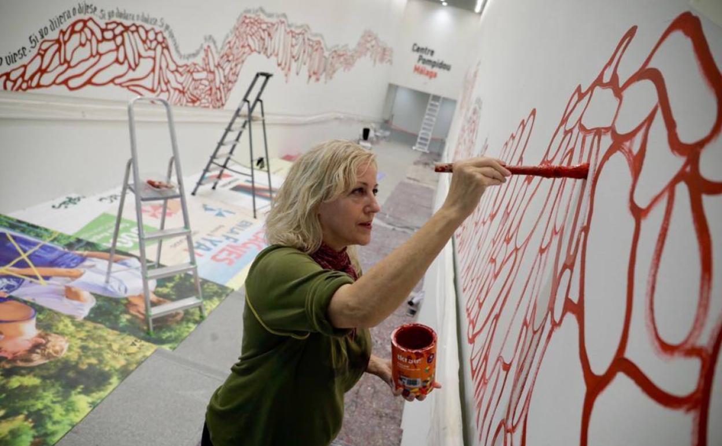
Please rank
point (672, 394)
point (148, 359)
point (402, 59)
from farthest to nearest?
point (402, 59)
point (148, 359)
point (672, 394)

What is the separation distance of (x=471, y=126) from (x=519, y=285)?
3.40 metres

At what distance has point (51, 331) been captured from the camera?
2.50 metres

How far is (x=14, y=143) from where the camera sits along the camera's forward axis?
329 cm

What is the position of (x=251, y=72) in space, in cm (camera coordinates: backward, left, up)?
(-632, 168, 232)

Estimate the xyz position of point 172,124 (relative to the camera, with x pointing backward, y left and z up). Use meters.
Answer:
(-3.02, 1.39, 0.73)

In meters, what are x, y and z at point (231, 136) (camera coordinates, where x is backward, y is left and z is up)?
(-6.55, 2.07, 1.37)

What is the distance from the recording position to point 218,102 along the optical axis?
5711 millimetres

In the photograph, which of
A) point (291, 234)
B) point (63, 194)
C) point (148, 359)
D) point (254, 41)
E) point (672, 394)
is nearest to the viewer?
point (672, 394)

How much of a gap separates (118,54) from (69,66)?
530 millimetres

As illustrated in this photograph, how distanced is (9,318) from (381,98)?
13603 millimetres

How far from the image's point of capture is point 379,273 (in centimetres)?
82

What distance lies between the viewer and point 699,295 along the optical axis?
1.50ft

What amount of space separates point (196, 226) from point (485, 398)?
3930 mm

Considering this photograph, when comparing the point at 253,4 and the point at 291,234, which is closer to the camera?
the point at 291,234

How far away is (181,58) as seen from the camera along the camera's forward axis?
478 cm

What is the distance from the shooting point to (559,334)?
0.79m

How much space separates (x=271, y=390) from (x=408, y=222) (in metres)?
5.36

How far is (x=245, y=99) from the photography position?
4.90m

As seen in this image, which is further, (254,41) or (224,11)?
(254,41)

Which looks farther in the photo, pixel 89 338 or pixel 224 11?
pixel 224 11

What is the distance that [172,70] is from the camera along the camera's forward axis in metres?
4.71

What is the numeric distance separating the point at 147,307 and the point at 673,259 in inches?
114
